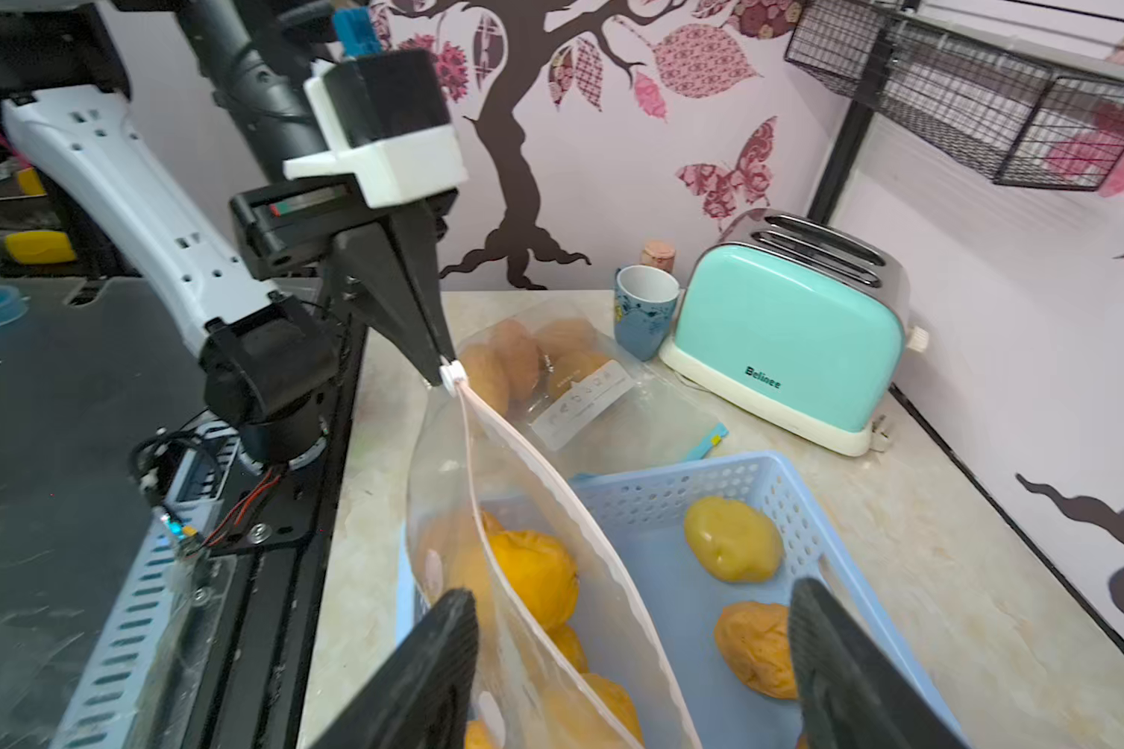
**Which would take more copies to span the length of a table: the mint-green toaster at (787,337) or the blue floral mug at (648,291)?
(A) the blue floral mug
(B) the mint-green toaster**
(A)

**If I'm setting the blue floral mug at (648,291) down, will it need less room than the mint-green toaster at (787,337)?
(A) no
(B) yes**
(B)

